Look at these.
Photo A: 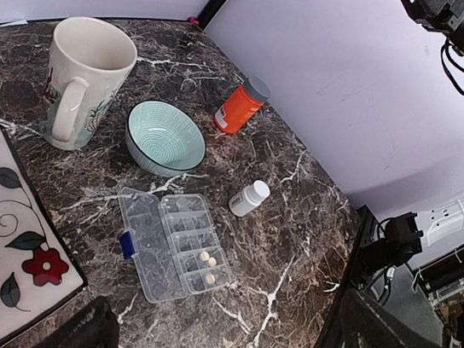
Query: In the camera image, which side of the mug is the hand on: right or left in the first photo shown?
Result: right
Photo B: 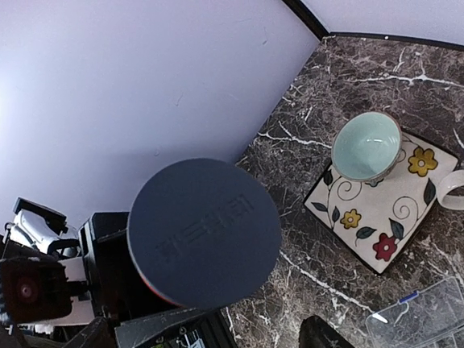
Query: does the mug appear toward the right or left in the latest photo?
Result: right
